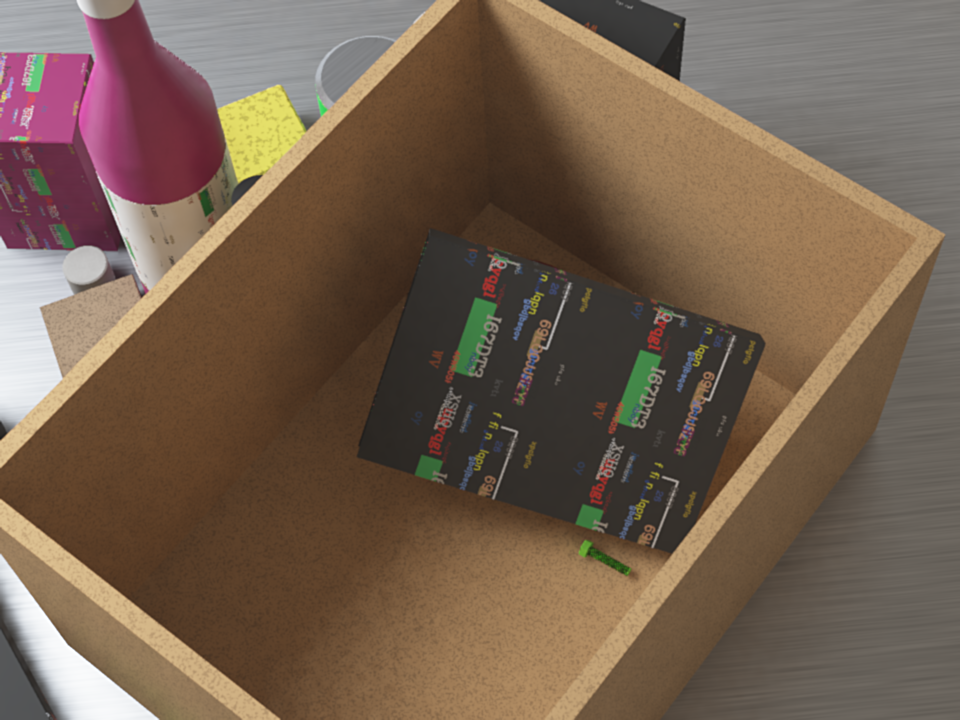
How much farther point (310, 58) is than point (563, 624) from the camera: 21.0 centimeters.
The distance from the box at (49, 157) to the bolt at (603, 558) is 41.1 centimeters.
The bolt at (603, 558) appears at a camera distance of 102.5 centimeters.
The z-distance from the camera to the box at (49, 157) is 105.9 centimeters.
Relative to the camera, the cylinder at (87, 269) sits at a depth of 111.8 centimeters.
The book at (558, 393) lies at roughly 98.6 centimeters from the camera.
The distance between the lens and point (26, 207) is 111.0 centimeters.
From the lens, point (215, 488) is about 104.7 centimeters away.
